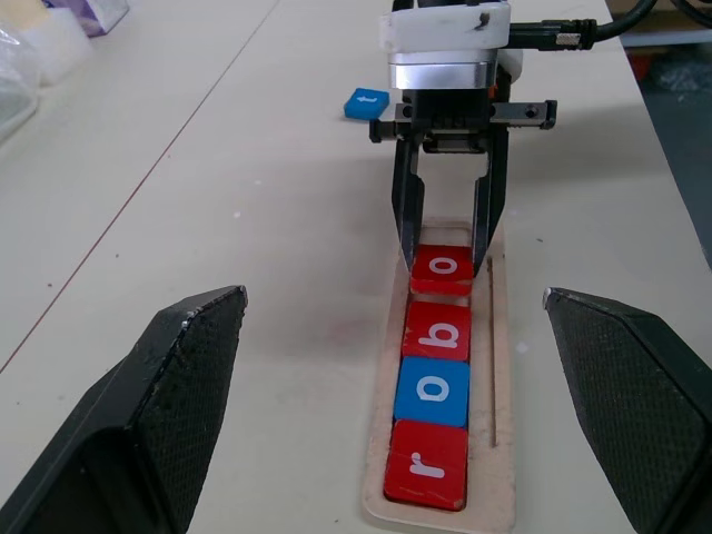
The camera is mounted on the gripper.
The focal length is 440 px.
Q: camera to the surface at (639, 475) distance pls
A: The surface at (639, 475) sits about 2.7 inches away.
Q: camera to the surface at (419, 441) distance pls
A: The surface at (419, 441) sits about 7.1 inches away.
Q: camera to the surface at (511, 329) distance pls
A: The surface at (511, 329) sits about 8.4 inches away.
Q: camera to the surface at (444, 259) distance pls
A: The surface at (444, 259) sits about 9.0 inches away.
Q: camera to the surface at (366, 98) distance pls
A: The surface at (366, 98) sits about 13.9 inches away.
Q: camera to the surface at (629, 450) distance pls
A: The surface at (629, 450) sits about 2.8 inches away.
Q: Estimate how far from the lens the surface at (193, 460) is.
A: Depth: 2.8 inches.
